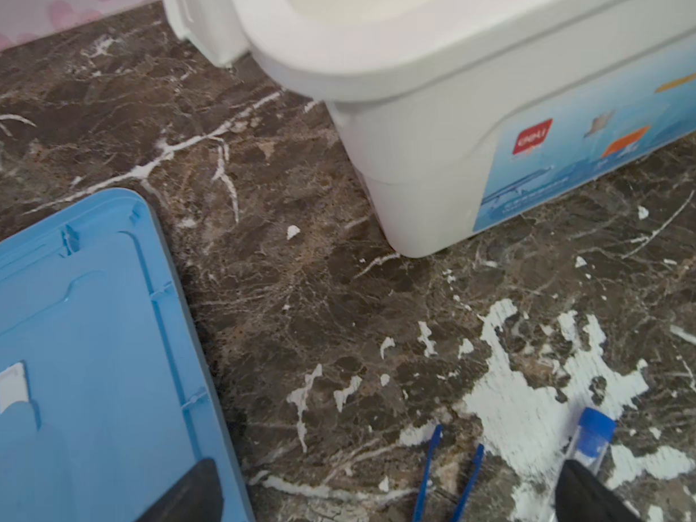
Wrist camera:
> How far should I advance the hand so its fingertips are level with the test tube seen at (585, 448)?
6.9 cm
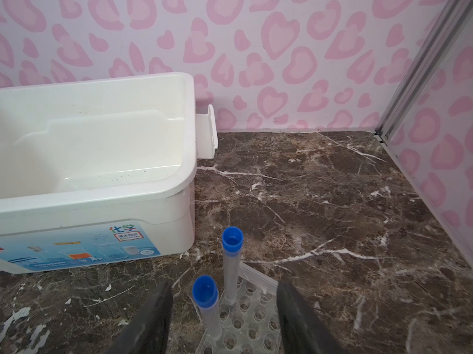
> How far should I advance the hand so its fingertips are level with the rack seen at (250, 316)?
8.5 cm
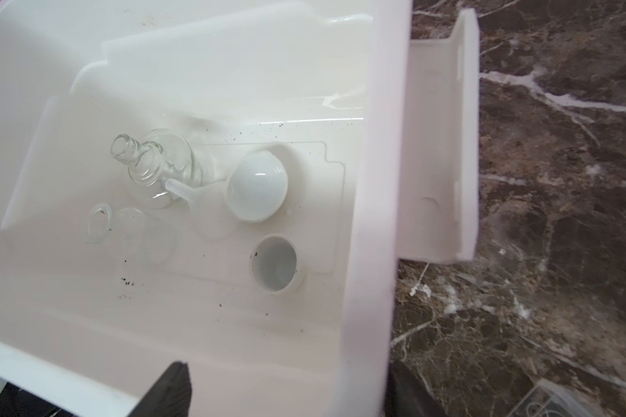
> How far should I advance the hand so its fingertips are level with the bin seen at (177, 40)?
22.3 cm
